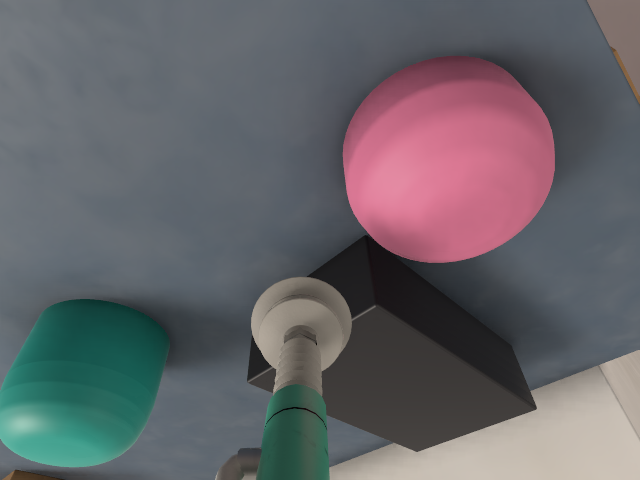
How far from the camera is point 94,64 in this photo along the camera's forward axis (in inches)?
7.81

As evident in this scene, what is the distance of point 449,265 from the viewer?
0.302 m

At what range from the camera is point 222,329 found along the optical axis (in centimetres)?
34.9

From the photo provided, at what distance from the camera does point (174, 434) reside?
0.492 m

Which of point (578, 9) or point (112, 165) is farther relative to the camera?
point (112, 165)

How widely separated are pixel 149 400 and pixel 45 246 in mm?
133

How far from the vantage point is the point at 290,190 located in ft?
0.828

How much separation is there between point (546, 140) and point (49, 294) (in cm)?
33.9

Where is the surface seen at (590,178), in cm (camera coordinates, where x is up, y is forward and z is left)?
(3.7, 25.2, -16.3)

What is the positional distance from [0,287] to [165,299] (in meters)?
0.117

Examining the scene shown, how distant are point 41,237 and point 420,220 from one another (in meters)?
0.242

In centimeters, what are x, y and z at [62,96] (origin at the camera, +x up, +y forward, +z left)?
(7.2, 20.9, 12.9)

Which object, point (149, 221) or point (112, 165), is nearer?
point (112, 165)

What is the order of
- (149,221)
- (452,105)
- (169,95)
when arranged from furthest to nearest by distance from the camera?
1. (149,221)
2. (169,95)
3. (452,105)

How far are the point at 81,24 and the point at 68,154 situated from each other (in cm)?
7.4

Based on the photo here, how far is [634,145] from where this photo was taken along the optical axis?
237mm

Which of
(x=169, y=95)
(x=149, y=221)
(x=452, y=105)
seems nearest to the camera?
(x=452, y=105)

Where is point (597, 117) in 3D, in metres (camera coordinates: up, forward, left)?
(0.066, 0.224, -0.149)

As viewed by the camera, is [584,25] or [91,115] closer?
[584,25]

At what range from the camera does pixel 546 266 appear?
30.6 centimetres

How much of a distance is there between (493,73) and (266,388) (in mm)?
241

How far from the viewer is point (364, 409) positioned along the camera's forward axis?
1.065ft

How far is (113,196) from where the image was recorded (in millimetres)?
252
